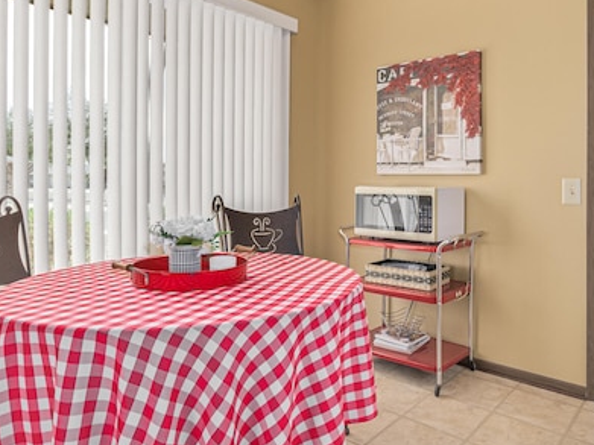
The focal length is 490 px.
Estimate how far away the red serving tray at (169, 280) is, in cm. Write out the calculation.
Endpoints: (130, 276), (248, 269)
Actual span ≈ 34.2 cm
Span in pixels = sqrt((248 - 130)^2 + (276 - 269)^2) = 118 px
Distance = focal length * actual span / span in pixels = 490 * 34.2 / 118 = 142.0 cm
